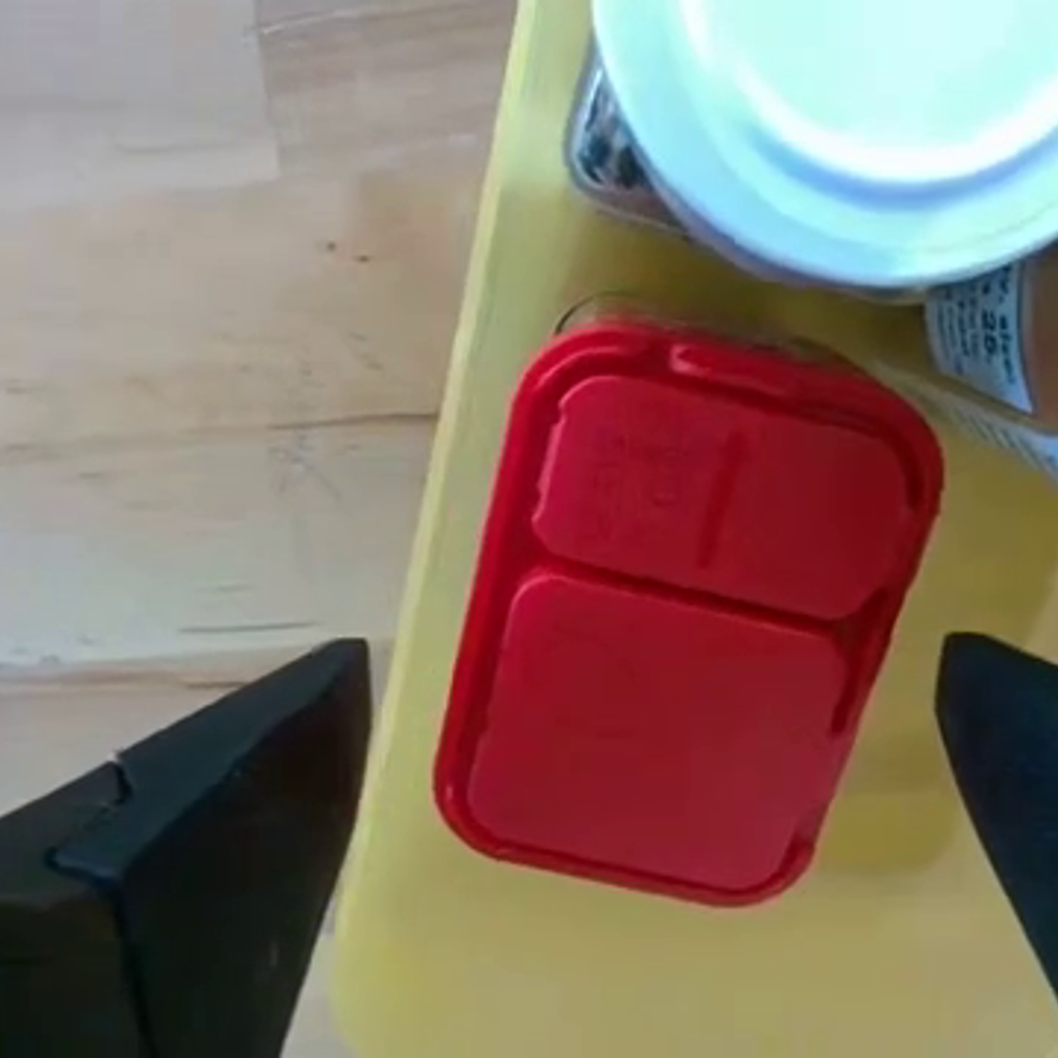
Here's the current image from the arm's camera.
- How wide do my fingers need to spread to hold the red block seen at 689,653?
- 4.6 centimetres.
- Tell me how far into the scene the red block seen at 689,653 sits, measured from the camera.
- 10.8 centimetres.
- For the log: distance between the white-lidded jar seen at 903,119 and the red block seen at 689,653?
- 6.0 centimetres.
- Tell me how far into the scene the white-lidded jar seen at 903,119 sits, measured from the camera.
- 6.8 centimetres.
